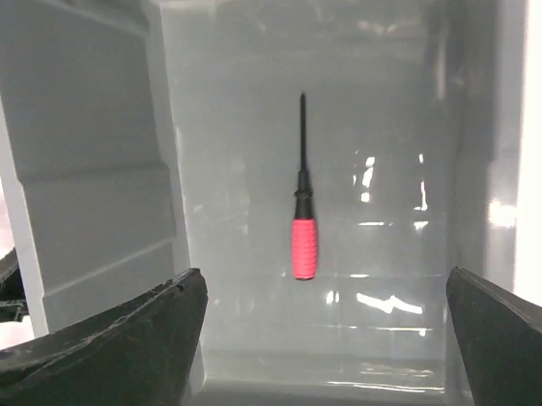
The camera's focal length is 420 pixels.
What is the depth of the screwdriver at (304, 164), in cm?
37.0
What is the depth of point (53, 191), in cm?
26.4
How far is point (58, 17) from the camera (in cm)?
27.2
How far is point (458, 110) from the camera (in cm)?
33.5
